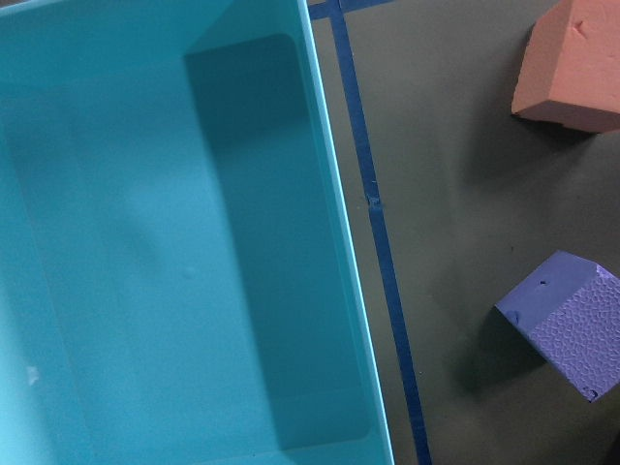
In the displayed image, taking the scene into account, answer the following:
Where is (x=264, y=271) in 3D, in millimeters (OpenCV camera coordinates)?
(-33, 27, 329)

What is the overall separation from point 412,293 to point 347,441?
0.410 ft

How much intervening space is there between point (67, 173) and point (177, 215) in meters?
0.085

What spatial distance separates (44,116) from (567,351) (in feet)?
1.257

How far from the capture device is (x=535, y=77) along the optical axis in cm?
28.6

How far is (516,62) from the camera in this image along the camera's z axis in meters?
0.303

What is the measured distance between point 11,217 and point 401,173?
27.8 cm

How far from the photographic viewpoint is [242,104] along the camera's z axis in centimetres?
31.3

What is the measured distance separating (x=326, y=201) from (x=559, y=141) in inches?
6.47

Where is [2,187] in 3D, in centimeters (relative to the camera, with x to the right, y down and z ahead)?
(-21.8, -3.4, 31.7)

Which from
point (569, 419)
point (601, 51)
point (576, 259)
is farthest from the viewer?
point (569, 419)

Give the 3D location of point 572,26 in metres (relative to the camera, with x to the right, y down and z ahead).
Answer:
(0.155, -0.123, 0.265)

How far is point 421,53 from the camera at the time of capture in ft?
0.999

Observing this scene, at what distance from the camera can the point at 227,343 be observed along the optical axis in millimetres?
337

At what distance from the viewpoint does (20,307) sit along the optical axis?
1.047 ft

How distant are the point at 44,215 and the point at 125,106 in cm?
10.1

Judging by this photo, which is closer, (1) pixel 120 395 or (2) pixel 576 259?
(2) pixel 576 259

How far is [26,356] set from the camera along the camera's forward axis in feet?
1.047

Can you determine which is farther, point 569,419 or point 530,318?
point 569,419

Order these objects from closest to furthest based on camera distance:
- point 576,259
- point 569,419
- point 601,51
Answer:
point 601,51, point 576,259, point 569,419

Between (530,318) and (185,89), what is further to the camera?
(185,89)

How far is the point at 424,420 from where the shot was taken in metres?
0.339

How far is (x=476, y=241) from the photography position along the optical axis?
1.049ft
